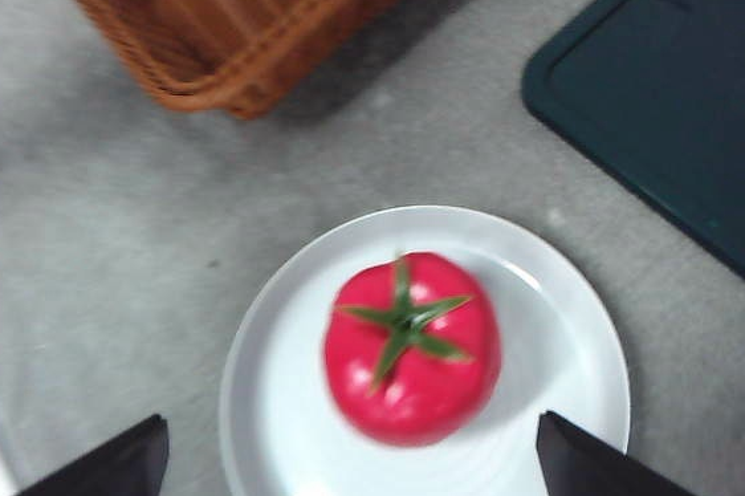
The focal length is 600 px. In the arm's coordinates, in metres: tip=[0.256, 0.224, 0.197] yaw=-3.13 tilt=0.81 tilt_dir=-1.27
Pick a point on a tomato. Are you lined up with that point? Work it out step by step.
Tomato: pixel (410, 350)
Where the gripper would land if it went straight down: (457, 493)
Error right in the picture ≈ -0.007 m
Error up in the picture ≈ 0.048 m
Picture right, in the arm's axes = (cos(yaw), sin(yaw)) = (cos(-3.13), sin(-3.13)) = (-1.000, -0.012)
Picture up, in the arm's axes = (-sin(yaw), cos(yaw)) = (0.012, -1.000)
Move = error right × picture right + error up × picture up = -0.007 × (-1.000, -0.012) + 0.048 × (0.012, -1.000) = (0.008, -0.048) m
Goal = tip + move = (0.256, 0.224) + (0.008, -0.048) = (0.264, 0.176) m
Distance to move = √(0.008² + (-0.048)²) = 0.049 m
Lined up (within 0.02 m)? 0.049 ≥ 0.02, so no
